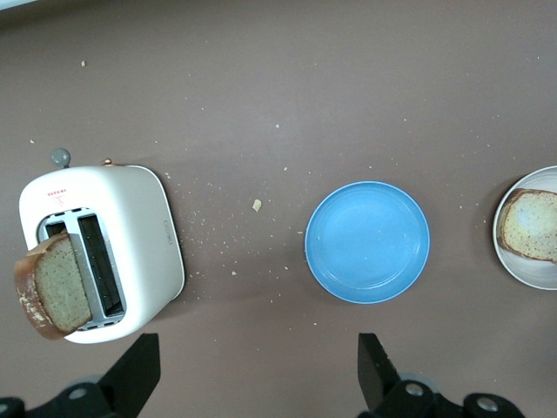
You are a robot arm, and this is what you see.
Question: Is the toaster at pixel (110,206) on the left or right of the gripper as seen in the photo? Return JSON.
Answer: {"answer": "left"}

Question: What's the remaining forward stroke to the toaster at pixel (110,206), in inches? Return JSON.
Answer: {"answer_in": 9.6}

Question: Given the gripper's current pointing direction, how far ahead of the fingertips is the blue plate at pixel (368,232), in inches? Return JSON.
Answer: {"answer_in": 15.3}

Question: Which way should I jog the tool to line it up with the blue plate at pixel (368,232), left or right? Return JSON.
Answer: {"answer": "right"}

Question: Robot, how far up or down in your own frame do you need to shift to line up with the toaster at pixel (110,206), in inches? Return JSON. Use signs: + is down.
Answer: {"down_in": -1.9}

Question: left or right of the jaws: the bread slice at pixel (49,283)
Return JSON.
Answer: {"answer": "left"}

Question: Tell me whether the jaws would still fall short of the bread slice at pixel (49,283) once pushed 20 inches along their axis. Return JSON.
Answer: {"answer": false}

